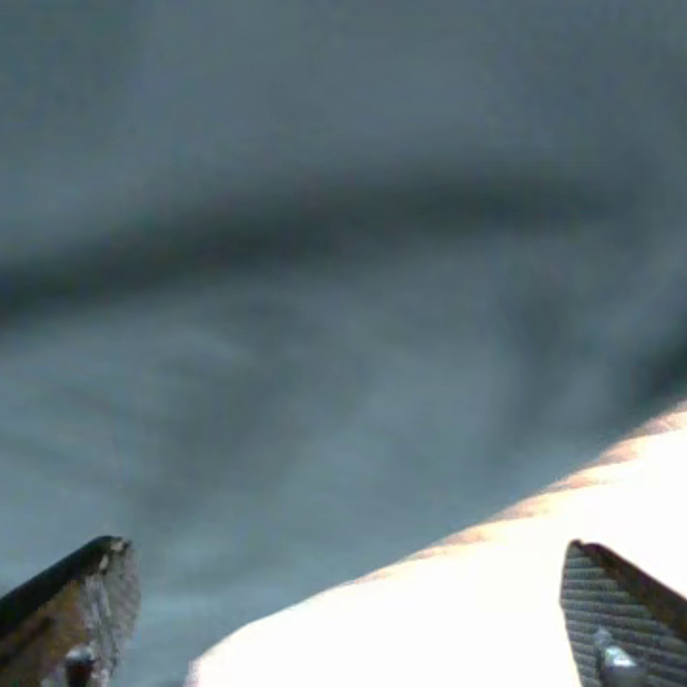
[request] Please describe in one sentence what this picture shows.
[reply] The picture shows a blurred, dark blue-grey surface that resembles fabric, a very bright white area with a ridged, tan-tinged edge at the lower right, and the tips of a gripper in the bottom corners.
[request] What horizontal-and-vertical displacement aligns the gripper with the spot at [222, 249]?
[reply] Left: 2.8 cm and up: 3.4 cm.
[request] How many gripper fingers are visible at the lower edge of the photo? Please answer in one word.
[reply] Two
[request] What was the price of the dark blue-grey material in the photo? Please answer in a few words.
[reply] The photo cannot tell.
